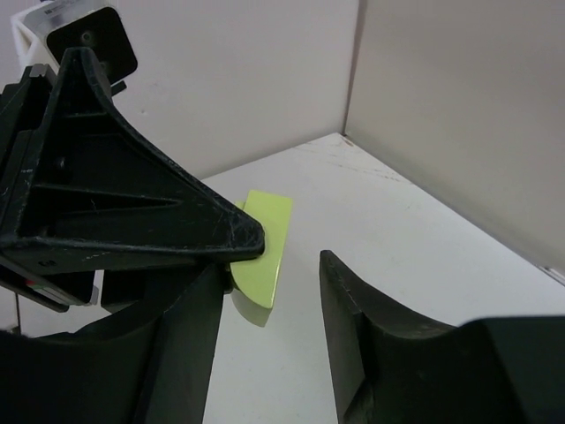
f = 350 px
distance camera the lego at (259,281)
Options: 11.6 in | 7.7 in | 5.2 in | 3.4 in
5.2 in
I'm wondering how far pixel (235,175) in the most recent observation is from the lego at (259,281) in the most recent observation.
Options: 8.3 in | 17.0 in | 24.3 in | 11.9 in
24.3 in
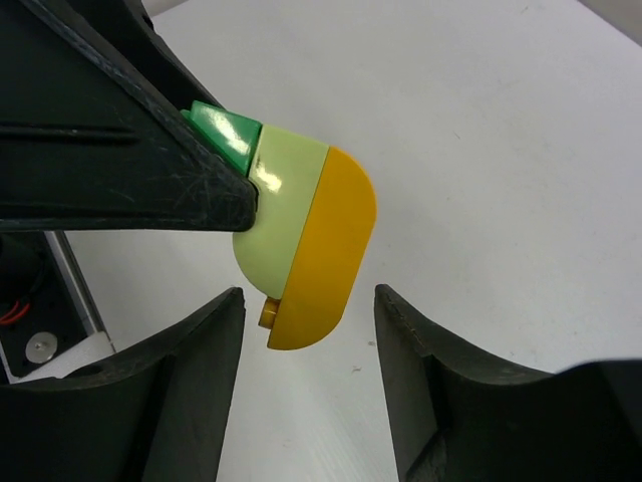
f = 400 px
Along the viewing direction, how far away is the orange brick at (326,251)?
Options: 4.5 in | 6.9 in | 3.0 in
4.5 in
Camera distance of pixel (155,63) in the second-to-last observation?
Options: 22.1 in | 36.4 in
22.1 in
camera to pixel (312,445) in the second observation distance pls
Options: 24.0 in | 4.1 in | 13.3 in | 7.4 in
13.3 in
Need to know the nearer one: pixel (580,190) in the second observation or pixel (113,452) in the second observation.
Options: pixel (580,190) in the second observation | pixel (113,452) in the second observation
pixel (113,452) in the second observation
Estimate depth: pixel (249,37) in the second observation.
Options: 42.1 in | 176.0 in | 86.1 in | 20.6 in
20.6 in
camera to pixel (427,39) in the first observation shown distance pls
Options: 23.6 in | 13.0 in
23.6 in
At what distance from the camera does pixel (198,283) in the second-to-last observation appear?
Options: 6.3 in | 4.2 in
4.2 in
